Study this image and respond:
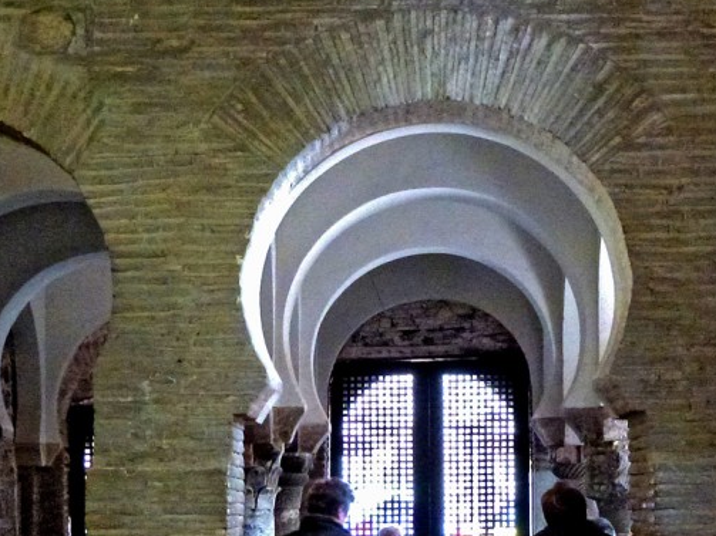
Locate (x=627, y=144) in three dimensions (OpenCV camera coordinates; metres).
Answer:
(1.17, -0.54, 6.15)

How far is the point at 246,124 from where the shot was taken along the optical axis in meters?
6.27

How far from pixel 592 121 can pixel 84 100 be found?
2.20 meters

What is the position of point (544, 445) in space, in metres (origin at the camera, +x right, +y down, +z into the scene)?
(1.79, 1.71, 13.60)

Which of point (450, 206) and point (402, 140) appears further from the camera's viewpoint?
point (450, 206)

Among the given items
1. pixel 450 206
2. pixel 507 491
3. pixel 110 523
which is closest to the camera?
pixel 110 523

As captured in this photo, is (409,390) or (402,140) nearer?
(402,140)

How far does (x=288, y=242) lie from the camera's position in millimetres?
9597

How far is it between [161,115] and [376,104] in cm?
93

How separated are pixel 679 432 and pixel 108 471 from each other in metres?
2.43

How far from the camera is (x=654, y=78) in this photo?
6170mm

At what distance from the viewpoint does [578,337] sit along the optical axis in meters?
10.8

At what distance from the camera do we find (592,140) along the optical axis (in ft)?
20.3

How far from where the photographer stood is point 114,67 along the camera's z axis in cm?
632

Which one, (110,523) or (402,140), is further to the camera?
(402,140)

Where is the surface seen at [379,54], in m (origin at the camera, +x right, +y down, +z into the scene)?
(0.10, -0.93, 6.25)

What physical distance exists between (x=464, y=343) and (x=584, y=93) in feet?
32.3

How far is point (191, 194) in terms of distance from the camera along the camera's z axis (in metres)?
6.26

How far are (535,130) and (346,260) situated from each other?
239 inches

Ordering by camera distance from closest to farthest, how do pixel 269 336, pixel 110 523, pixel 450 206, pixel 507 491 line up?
pixel 110 523 → pixel 269 336 → pixel 450 206 → pixel 507 491

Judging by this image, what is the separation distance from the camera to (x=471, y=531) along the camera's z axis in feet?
51.8

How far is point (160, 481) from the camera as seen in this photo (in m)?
6.12

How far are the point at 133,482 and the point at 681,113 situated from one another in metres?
2.84
